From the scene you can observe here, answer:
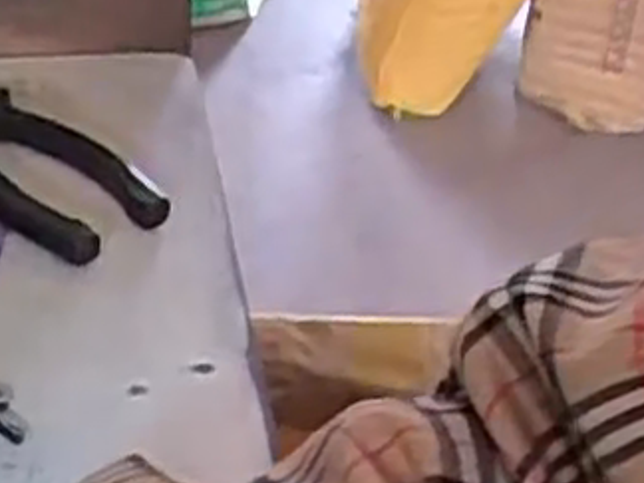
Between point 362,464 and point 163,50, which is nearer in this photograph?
point 362,464

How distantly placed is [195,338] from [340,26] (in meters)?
1.973

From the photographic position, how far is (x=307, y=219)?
1.808 m

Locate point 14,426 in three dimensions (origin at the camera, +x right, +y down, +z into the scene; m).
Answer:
(-0.098, 0.059, 0.440)

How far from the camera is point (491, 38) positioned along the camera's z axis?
2057 mm

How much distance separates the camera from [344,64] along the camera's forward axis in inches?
91.16

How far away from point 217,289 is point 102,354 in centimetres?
6.2

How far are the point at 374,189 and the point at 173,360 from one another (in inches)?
59.63

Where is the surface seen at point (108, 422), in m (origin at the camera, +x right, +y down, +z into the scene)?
(-0.069, 0.059, 0.450)

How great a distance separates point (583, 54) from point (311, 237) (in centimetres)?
51.3

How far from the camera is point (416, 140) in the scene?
2.162 m

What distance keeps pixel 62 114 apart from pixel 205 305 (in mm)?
122

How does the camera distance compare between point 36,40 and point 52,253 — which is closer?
point 52,253

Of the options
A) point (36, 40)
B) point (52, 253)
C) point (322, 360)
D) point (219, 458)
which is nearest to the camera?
point (219, 458)

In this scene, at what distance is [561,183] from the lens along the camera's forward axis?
81.56 inches

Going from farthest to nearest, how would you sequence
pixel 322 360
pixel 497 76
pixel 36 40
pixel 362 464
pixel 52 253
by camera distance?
pixel 497 76 → pixel 322 360 → pixel 36 40 → pixel 52 253 → pixel 362 464

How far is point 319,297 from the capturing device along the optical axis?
5.916 feet

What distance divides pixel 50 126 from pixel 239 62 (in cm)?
160.5

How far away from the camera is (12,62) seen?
624 mm

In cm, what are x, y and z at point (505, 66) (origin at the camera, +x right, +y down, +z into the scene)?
(28.6, -27.2, 221.7)

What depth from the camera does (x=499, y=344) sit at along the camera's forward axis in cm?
33.9

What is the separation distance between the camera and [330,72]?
7.454 ft

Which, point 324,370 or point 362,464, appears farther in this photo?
point 324,370
